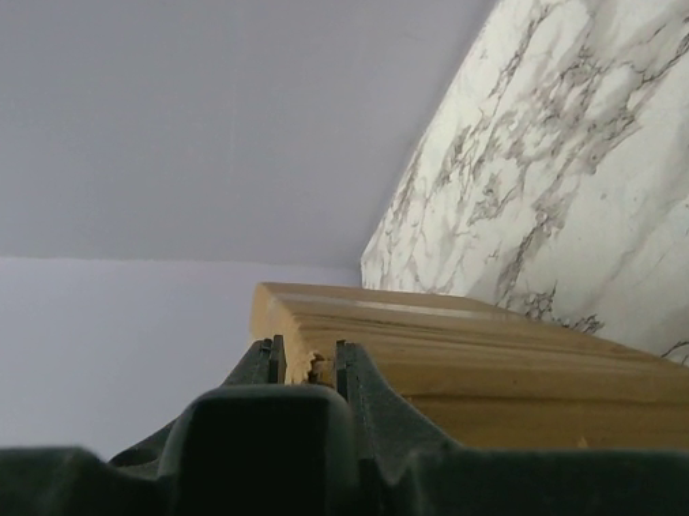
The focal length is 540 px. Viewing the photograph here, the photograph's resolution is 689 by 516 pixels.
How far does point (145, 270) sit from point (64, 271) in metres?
0.132

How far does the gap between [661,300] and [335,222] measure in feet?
2.046

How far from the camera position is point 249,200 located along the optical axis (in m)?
0.811

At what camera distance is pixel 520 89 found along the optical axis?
0.460 metres

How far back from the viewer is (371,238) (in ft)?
3.061

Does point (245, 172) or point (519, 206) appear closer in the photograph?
point (519, 206)

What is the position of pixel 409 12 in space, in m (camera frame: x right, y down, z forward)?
(0.064, -0.242, 0.540)

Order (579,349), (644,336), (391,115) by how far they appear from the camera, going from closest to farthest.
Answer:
1. (579,349)
2. (644,336)
3. (391,115)

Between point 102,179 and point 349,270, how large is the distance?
0.463m

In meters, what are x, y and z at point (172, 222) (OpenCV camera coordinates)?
(-0.274, -0.056, 0.850)

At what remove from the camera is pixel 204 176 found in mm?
753

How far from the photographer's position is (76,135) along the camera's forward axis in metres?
0.662

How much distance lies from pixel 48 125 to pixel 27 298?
1.186 ft

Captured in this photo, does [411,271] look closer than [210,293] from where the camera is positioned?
Yes

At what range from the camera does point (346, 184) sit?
791 mm

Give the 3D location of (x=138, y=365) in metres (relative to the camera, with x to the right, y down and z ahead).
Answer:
(-0.338, 0.176, 0.859)

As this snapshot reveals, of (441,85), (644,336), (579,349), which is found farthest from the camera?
(441,85)

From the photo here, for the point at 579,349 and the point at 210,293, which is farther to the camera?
the point at 210,293

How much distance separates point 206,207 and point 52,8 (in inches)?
14.08

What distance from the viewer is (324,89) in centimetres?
62.4

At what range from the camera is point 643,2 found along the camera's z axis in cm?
32.7

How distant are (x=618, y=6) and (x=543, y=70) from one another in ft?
0.269

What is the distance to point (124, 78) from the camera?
0.589 meters
